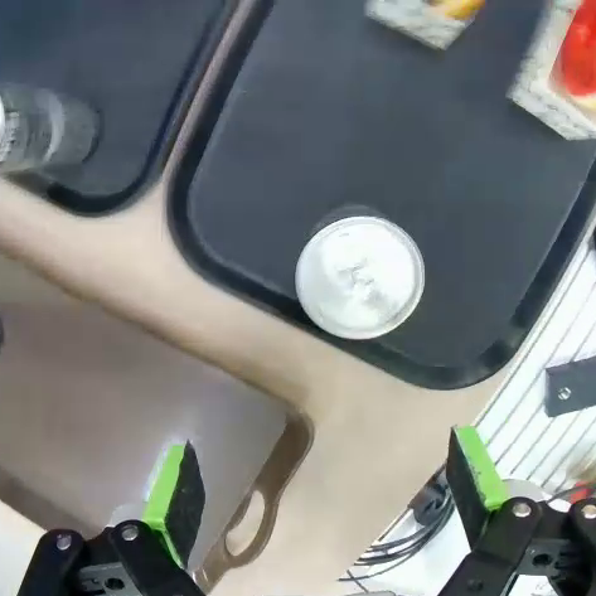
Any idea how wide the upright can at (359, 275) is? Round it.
0.05 m
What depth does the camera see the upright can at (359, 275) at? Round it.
0.18 m
